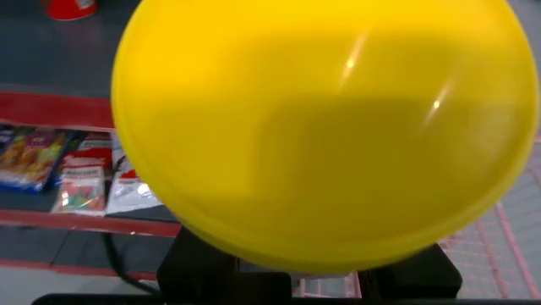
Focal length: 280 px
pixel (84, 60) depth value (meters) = 0.360
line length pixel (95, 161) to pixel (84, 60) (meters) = 0.422
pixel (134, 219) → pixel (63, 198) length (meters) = 0.184
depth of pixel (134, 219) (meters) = 0.680
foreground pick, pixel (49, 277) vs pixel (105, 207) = pixel (105, 207)
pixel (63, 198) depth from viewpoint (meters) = 0.683
